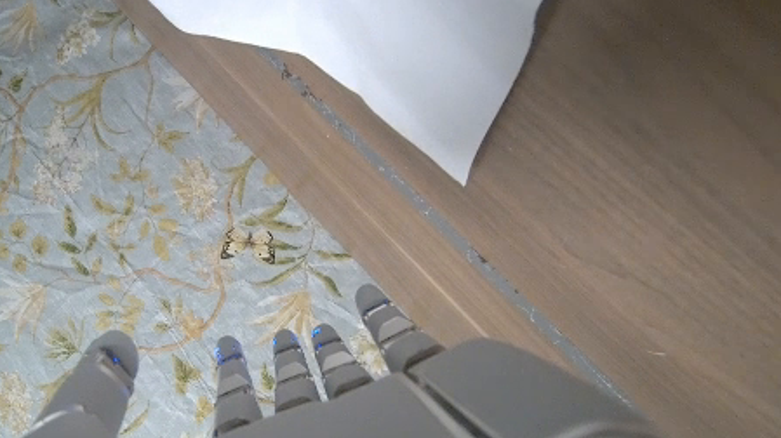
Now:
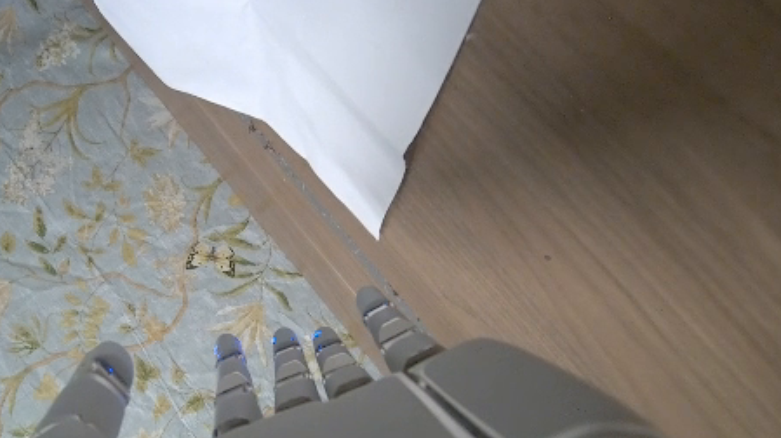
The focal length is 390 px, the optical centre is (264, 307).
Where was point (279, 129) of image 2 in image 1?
[321, 61]
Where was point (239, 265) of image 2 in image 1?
[279, 250]
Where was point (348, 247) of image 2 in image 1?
[415, 208]
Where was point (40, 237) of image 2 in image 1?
[71, 236]
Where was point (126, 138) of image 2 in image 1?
[151, 123]
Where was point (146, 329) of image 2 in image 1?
[183, 326]
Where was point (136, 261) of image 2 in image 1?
[169, 254]
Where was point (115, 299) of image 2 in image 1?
[149, 297]
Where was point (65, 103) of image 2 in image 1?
[88, 94]
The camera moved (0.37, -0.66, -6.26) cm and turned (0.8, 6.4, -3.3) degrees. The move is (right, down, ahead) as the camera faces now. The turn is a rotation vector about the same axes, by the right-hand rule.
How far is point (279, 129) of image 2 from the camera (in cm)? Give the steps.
Same point in image 1: (321, 61)
Lens distortion: small, but non-square pixels can throw off triangulation
Depth by eye ~ 31.5 cm
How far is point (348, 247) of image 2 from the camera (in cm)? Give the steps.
Same point in image 1: (415, 208)
Lens distortion: small
With the camera's turn undone = (415, 208) rotated by (-0.8, -6.4, 3.3) degrees = (371, 225)
Shift in x = 371 - 348 = 23 px
Pixels from centre = 371 - 264 = 107 px
Depth = (focal length * move right - pixels from centre * move ahead) / shift = (390 * 0.37 - 107 * (-6.26)) / 23 = (144.3 - (-669.82)) / 23 = 814.12 / 23 = 35.4 cm
